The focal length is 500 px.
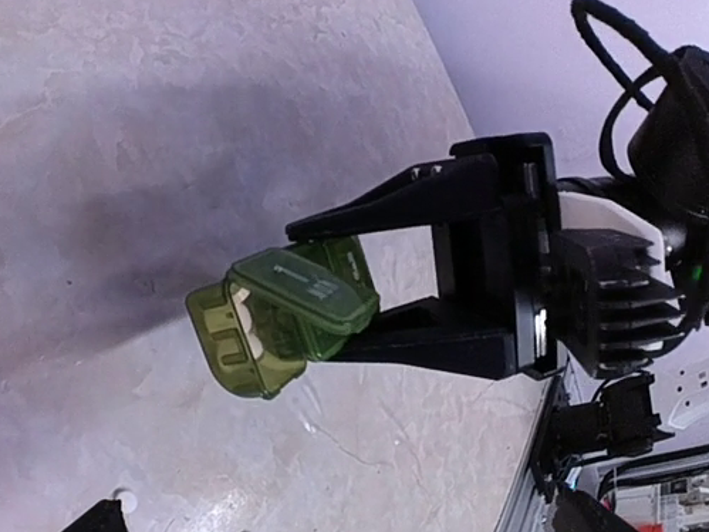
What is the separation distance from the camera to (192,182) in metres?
0.23

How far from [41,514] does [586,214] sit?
213 millimetres

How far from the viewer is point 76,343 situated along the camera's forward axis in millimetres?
157

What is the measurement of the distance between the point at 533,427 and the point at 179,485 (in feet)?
1.50

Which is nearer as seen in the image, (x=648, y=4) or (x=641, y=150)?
(x=641, y=150)

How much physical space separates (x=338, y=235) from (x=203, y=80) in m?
0.13

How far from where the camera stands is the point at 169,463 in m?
0.17

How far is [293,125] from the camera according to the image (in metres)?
0.31

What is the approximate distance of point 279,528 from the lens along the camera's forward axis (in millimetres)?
206

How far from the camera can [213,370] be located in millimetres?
148

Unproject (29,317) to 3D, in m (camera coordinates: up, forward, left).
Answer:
(-0.017, 0.145, 0.110)

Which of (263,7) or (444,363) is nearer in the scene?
(444,363)

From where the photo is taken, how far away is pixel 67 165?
0.563 ft

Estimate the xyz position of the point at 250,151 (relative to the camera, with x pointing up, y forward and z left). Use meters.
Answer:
(0.062, 0.265, 0.056)

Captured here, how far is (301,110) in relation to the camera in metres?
0.32

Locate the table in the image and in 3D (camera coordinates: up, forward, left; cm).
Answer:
(78,124), at (5.9, 18.0, 11.3)

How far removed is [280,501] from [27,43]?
9.11 inches

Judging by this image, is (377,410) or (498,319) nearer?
(498,319)
